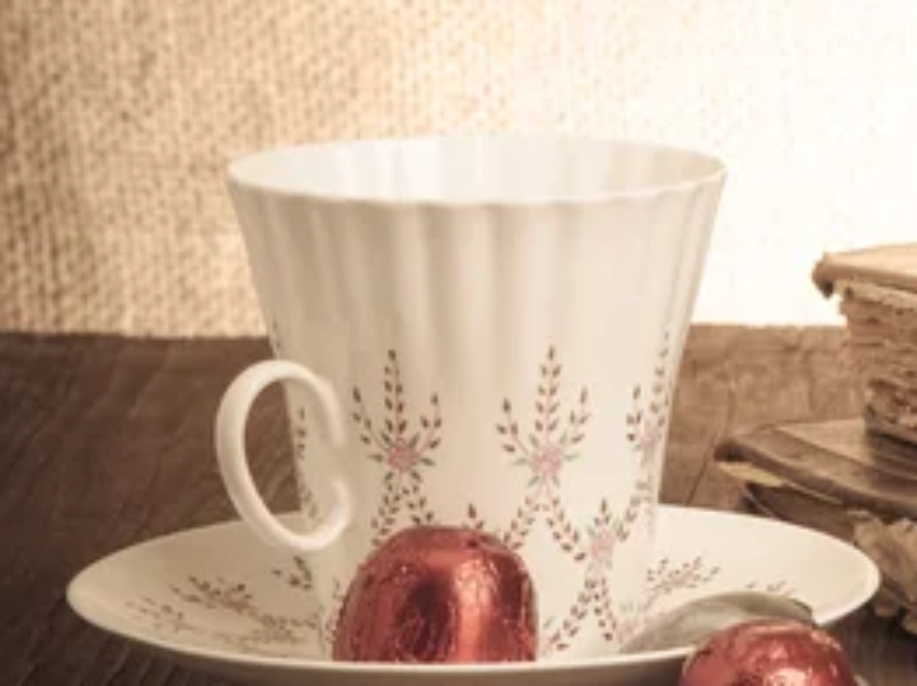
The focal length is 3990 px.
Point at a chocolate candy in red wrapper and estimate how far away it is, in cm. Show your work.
Pixel: (439, 600)
Edges: (344, 607), (530, 596)
Apparent size = √((530 − 344)² + (607 − 596)²) = 186 px
Physical size ≈ 3.1 cm
Depth = focal length × physical size / apparent size = 3990 × 3.1 / 186 = 66.5 cm
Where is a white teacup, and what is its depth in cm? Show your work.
Pixel: (474, 355)
Edges: (393, 141), (586, 652)
Apparent size = √((586 − 393)² + (652 − 141)²) = 546 px
Physical size ≈ 9.5 cm
Depth = focal length × physical size / apparent size = 3990 × 9.5 / 546 = 69.4 cm
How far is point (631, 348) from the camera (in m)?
0.70
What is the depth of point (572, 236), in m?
0.68
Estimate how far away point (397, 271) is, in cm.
67.6
